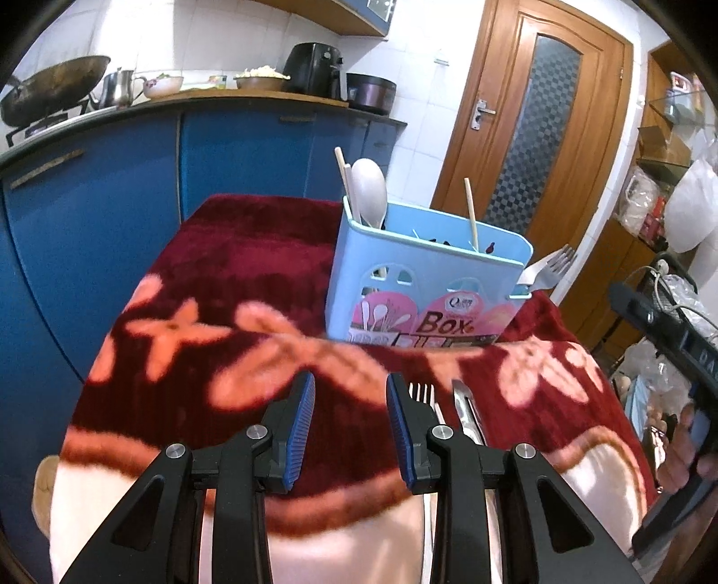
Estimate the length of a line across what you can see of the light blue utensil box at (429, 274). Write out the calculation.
True size ≈ 12.0 cm
Endpoints: (421, 345), (437, 210)
Apparent size = √((437 − 421)² + (345 − 210)²) = 136 px
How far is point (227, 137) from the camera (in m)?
0.495
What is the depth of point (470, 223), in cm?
23.2
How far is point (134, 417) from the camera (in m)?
0.134
